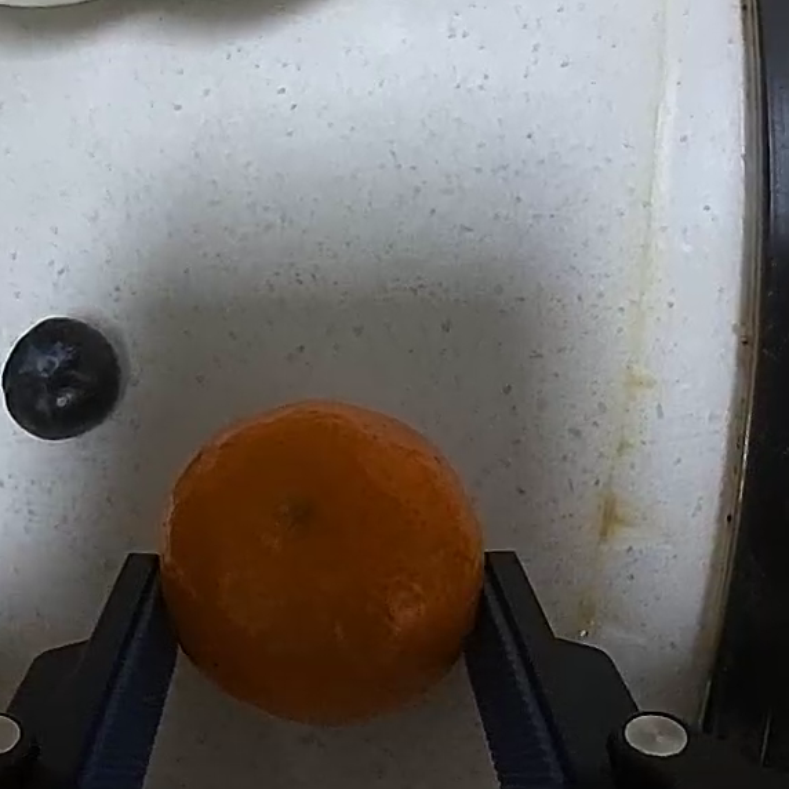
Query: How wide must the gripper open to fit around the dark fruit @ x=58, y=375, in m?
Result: Approximately 0.022 meters.
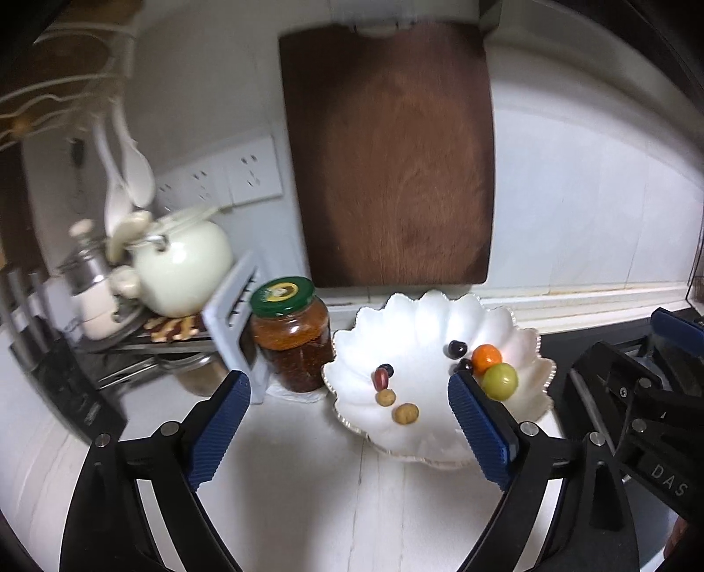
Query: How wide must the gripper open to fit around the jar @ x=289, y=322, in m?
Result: Approximately 0.093 meters.
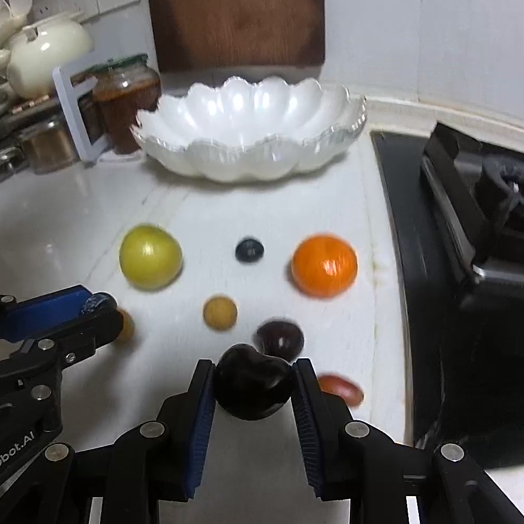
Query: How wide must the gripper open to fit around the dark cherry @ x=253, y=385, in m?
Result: Approximately 0.028 meters.
